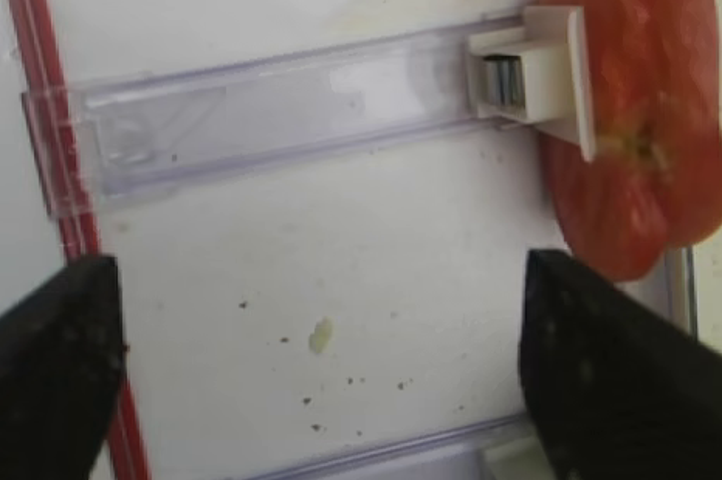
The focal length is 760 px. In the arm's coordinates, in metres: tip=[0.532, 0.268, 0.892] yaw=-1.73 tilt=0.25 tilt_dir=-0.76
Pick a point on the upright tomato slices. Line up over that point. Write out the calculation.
Upright tomato slices: at (642, 98)
Going straight down, the gripper lands at: (262, 156)
Offset right in the image ≈ 0.092 m
Offset up in the image ≈ 0.023 m
Image right, in the arm's axes = (cos(yaw), sin(yaw)) = (cos(-1.73), sin(-1.73)) = (-0.159, -0.987)
Image up, in the arm's axes = (-sin(yaw), cos(yaw)) = (0.987, -0.159)
Move = offset right × image right + offset up × image up = 0.092 × (-0.159, -0.987) + 0.023 × (0.987, -0.159) = (0.008, -0.094) m
Target = tip + move = (0.532, 0.268) + (0.008, -0.094) = (0.540, 0.174) m
Distance to move = √(0.008² + (-0.094)²) = 0.094 m
Lined up before the move (within 0.02 m)? 0.094 ≥ 0.02, so no
